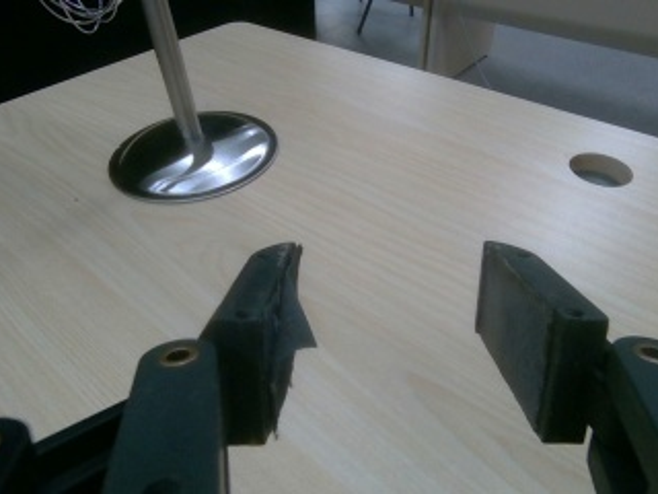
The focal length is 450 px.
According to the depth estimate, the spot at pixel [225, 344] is 0.07 m from the camera.
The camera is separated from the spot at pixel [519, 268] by 0.08 m.
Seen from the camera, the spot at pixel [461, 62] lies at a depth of 2.00 m.
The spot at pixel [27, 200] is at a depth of 0.37 m.
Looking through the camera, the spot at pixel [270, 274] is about 0.09 m away.
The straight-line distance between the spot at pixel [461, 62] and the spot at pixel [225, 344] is 2.20 m.
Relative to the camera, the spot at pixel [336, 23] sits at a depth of 2.47 m.
